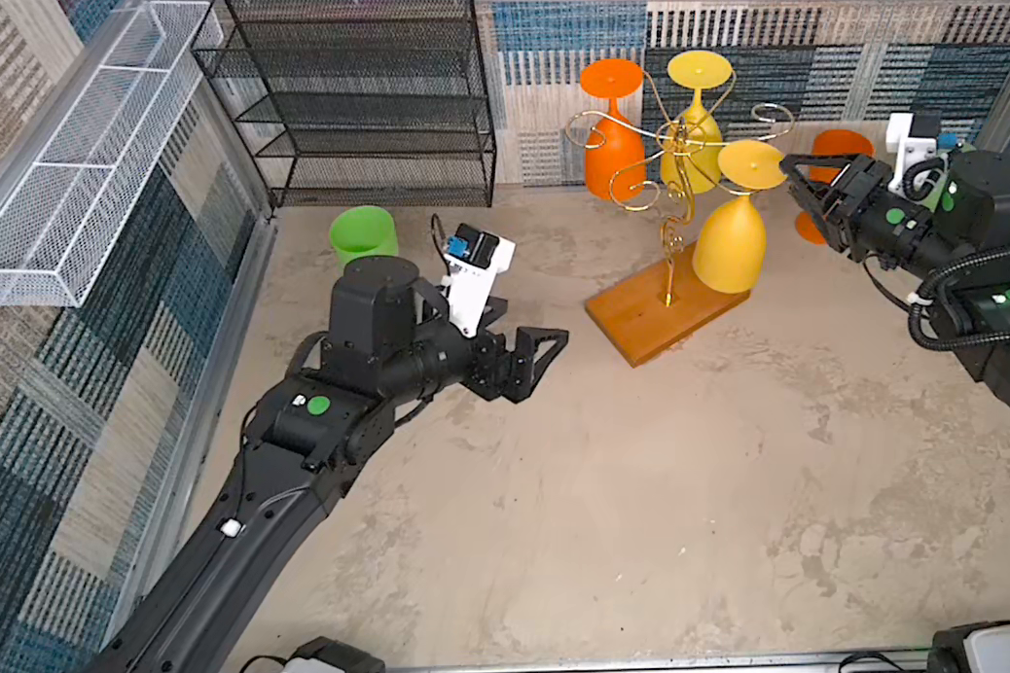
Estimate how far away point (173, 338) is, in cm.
100.3
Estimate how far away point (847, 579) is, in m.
0.842
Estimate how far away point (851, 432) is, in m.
0.966
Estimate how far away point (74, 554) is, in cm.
79.7
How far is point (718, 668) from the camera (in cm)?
80.1
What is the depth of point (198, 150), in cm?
108.2
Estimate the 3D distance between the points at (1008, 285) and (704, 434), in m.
0.458
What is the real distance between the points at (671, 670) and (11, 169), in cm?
84.4
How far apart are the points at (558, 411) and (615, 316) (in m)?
0.164
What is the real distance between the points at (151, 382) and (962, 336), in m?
0.931
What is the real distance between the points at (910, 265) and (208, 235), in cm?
96.3
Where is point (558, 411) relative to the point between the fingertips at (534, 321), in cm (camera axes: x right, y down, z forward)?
1.3, 14.0, 24.2
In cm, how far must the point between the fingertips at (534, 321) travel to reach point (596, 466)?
28.9
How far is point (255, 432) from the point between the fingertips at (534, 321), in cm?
29.5
